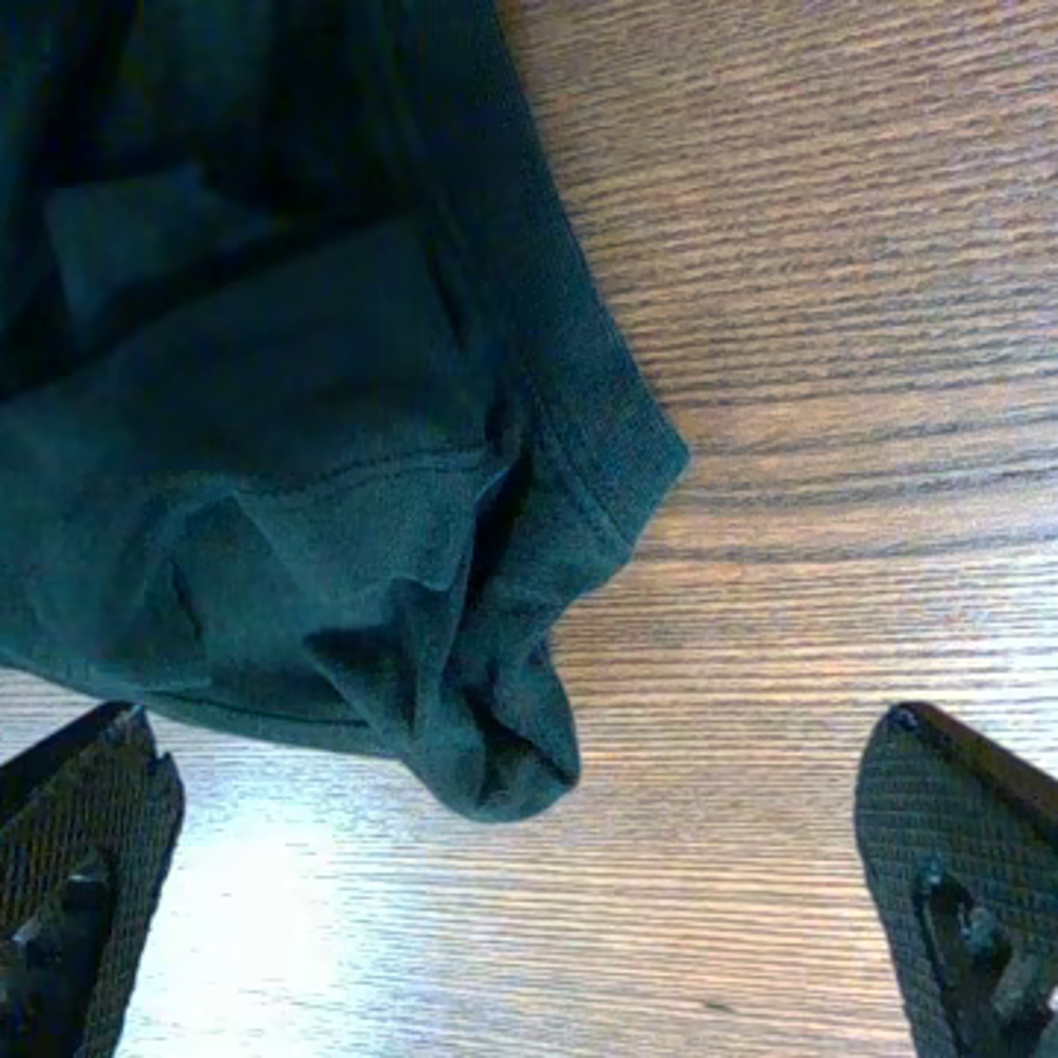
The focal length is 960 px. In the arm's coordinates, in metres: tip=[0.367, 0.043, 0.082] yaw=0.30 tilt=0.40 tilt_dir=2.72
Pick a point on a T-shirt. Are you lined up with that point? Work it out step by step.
T-shirt: pixel (113, 392)
Spot straight below the gripper: (664, 630)
Error right in the picture ≈ -0.109 m
Error up in the picture ≈ 0.044 m
Picture right, in the arm's axes = (cos(yaw), sin(yaw)) = (cos(0.30), sin(0.30)) = (0.955, 0.296)
Picture up, in the arm's axes = (-sin(yaw), cos(yaw)) = (-0.296, 0.955)
Move = error right × picture right + error up × picture up = -0.109 × (0.955, 0.296) + 0.044 × (-0.296, 0.955) = (-0.117, 0.010) m
New position = tip + move = (0.367, 0.043) + (-0.117, 0.010) = (0.250, 0.053) m
Length of the move = √((-0.117)² + 0.010²) = 0.117 m
Lined up (within 0.02 m)? 0.117 ≥ 0.02, so no
